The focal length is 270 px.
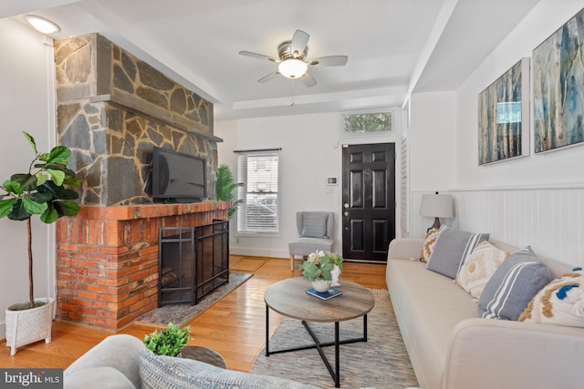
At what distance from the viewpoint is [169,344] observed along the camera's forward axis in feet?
3.05

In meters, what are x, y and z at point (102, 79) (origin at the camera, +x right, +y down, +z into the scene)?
(-1.73, -1.05, 2.45)

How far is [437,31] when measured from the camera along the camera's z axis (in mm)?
2330

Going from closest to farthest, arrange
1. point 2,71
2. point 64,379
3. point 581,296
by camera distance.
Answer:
point 64,379, point 581,296, point 2,71

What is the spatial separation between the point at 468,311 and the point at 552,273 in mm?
480

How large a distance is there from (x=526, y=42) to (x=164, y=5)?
2862 mm

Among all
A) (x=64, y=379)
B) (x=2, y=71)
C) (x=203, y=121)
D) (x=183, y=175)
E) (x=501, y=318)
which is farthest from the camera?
(x=203, y=121)

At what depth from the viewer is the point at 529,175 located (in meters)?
1.99

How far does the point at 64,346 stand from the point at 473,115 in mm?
4398

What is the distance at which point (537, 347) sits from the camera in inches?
39.1

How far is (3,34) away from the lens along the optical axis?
2145 millimetres

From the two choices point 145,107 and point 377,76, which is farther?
point 377,76

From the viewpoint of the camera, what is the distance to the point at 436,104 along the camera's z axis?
3498mm

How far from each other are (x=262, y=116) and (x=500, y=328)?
4582mm

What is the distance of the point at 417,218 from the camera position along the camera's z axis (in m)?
3.61

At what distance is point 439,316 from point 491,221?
130cm

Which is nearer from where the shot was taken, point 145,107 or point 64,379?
point 64,379

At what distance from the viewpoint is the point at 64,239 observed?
2.48m

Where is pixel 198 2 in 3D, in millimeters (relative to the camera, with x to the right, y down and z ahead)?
(-755, -1555, 2160)

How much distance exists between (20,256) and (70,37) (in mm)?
1999

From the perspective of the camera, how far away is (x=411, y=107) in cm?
358

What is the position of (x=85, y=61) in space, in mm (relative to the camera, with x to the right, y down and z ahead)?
(-1867, -1203, 2416)
